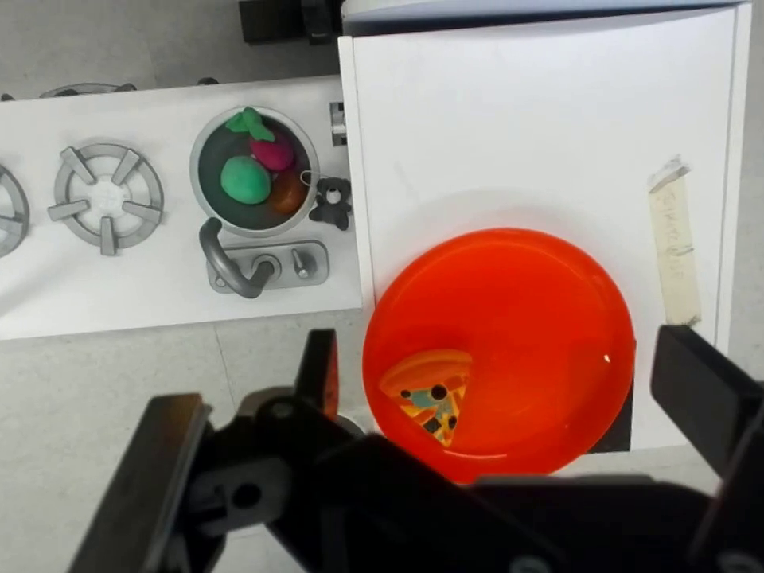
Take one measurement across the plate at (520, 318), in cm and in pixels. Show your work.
Real size ~ 18.2 cm
Opposite edges: (362, 368), (634, 338)
Size in pixels = sqrt((634 - 362)**2 + (368 - 338)**2) = 274 px
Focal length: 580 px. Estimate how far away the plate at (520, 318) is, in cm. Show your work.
Depth = focal length * real size / size in pixels = 580 * 18.2 / 274 = 38.5 cm
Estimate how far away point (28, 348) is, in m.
1.25
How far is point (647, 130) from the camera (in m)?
0.38
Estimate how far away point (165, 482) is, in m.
0.09
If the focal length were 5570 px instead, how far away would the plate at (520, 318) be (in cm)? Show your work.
Depth = focal length * real size / size in pixels = 5570 * 18.2 / 274 = 370.0 cm
